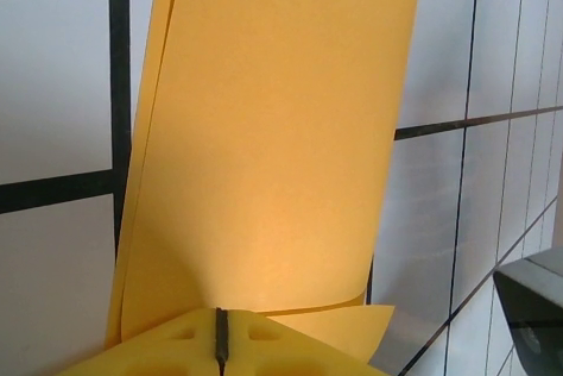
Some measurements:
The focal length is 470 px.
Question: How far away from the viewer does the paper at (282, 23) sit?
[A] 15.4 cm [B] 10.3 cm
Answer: [B]

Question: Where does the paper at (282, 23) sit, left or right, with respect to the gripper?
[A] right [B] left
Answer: [A]

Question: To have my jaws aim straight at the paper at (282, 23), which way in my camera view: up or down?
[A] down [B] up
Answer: [B]

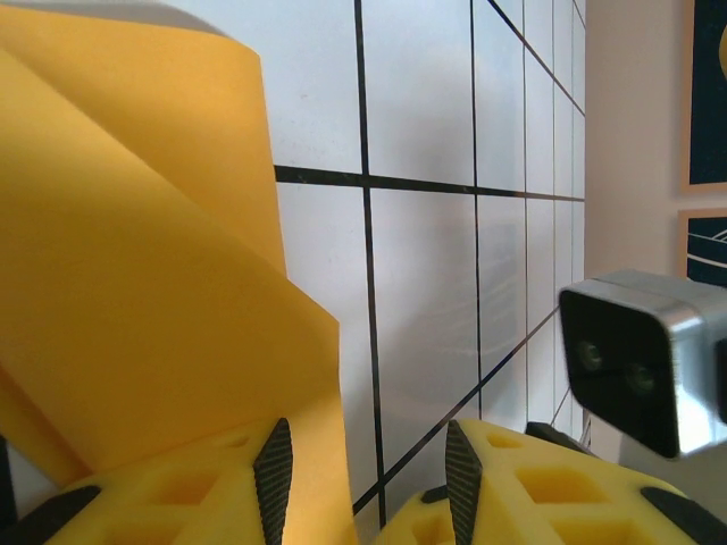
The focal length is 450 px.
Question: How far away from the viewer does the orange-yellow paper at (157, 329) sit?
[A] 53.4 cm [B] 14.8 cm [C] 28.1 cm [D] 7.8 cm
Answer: [D]

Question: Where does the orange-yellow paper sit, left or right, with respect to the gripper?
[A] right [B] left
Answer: [B]

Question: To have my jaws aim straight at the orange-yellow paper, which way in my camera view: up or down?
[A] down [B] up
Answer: [B]

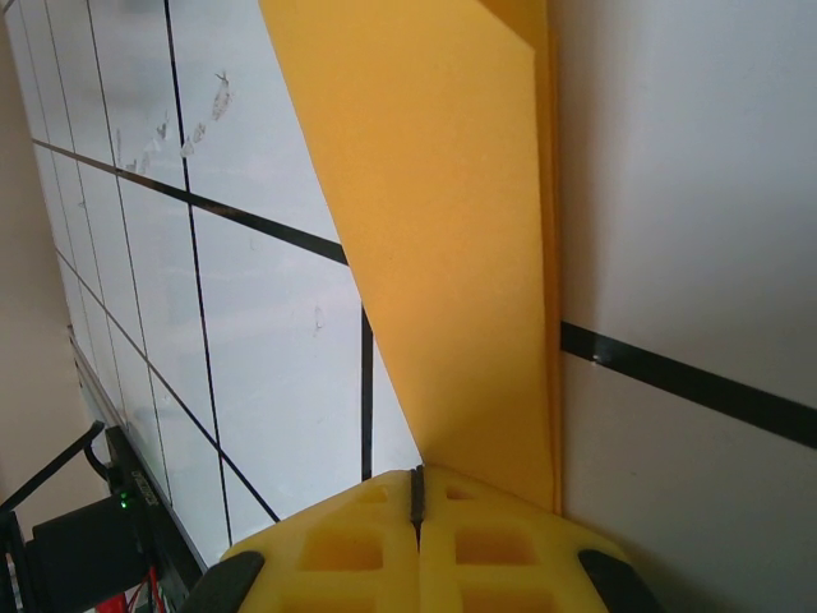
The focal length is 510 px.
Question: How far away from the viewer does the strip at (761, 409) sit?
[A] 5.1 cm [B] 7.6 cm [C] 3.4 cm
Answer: [A]

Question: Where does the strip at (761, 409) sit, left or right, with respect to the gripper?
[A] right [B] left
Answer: [A]

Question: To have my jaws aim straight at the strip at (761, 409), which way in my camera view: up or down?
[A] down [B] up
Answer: [B]

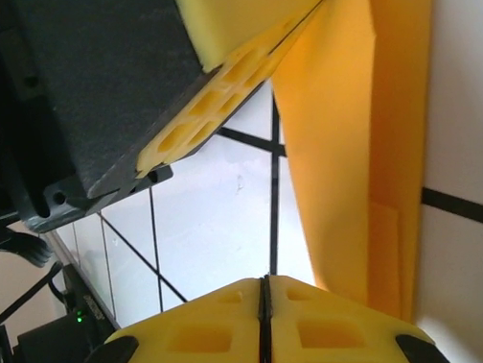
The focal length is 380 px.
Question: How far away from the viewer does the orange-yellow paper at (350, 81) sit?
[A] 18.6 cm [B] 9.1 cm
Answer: [B]

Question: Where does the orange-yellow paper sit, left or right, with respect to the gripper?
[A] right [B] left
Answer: [A]

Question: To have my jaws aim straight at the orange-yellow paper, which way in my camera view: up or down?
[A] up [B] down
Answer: [A]

